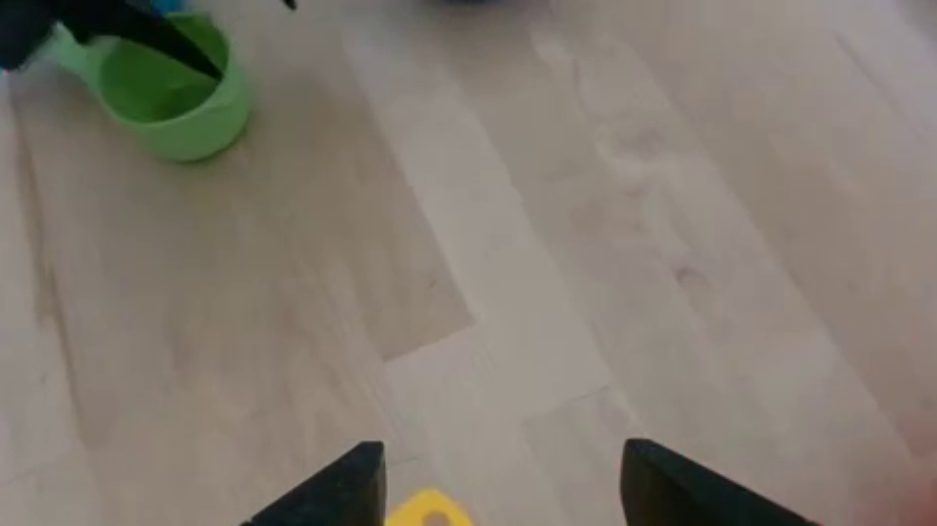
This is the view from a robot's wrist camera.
Report the distance the green cup lies ahead of the fingertips along the gripper's heading. Measure in cm. A rough figure will do.
27 centimeters

If the end effector should aim straight at the green cup, what in-plane move is needed (cm)? A rough figure will do.
Left by 17 centimeters; up by 7 centimeters

